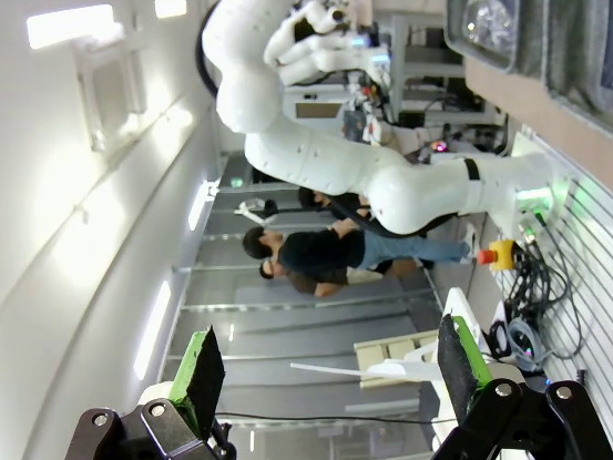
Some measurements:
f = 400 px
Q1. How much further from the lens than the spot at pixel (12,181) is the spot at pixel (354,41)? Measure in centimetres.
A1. 76 centimetres

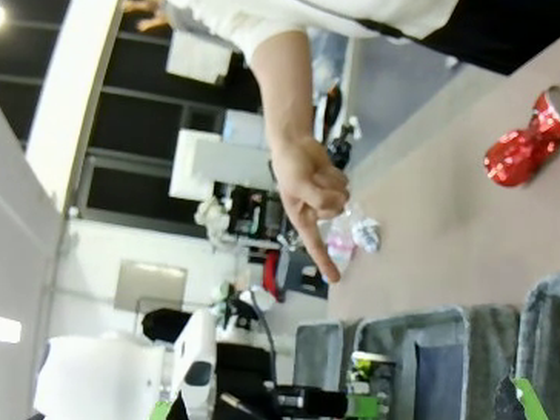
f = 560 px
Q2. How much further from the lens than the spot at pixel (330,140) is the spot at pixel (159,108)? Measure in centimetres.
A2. 394 centimetres

